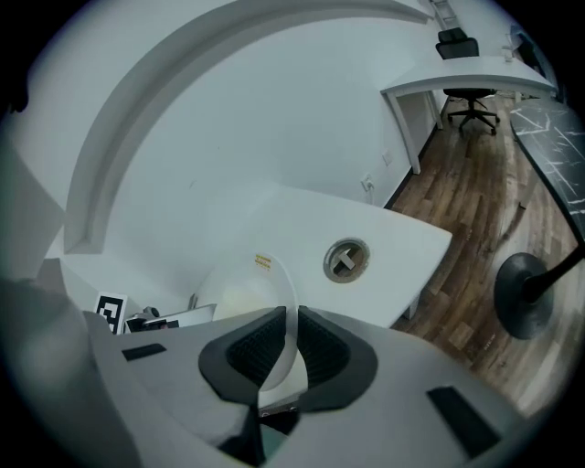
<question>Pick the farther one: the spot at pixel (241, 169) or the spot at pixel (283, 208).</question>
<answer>The spot at pixel (241, 169), it's more distant.</answer>
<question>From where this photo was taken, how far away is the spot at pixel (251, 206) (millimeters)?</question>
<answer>I'd estimate 578 mm.</answer>
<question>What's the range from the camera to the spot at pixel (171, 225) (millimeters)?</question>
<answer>464 mm.</answer>
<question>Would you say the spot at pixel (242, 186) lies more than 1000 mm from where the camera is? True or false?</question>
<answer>false</answer>
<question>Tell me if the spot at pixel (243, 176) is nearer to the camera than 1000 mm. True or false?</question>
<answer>true</answer>
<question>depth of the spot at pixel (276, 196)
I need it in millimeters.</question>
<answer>527 mm or so.</answer>
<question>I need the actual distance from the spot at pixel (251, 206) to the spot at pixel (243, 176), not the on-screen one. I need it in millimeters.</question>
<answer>roughly 128 mm</answer>
